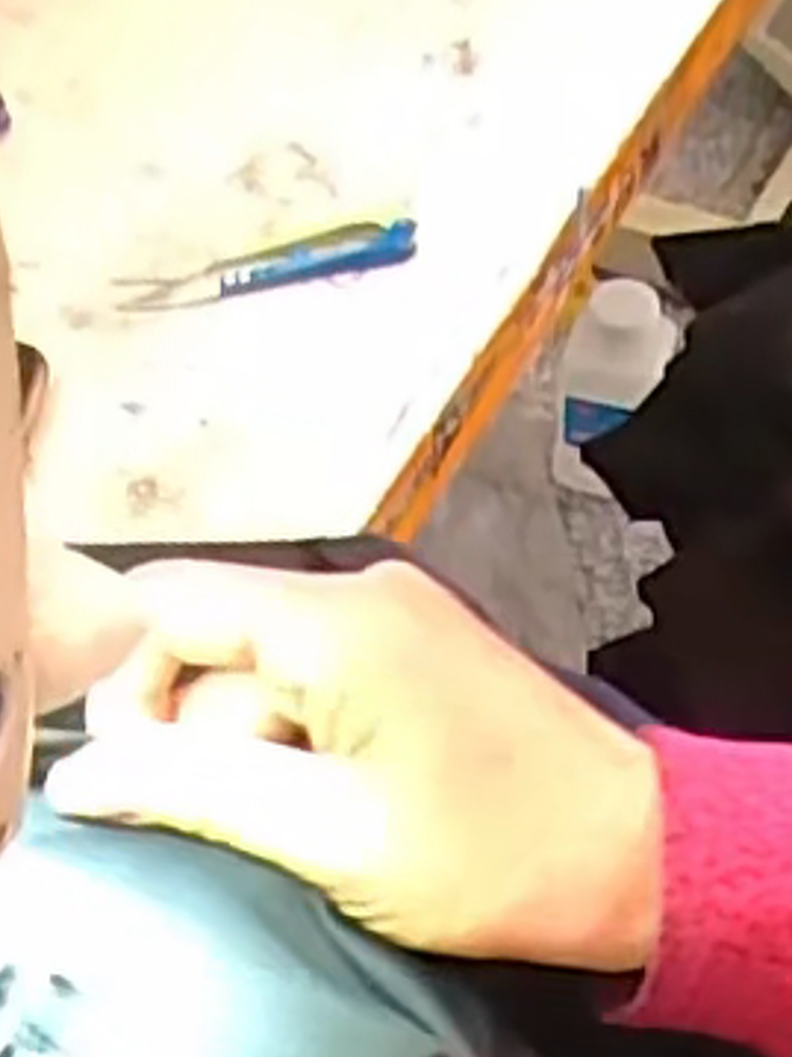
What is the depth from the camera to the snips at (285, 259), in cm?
56.7
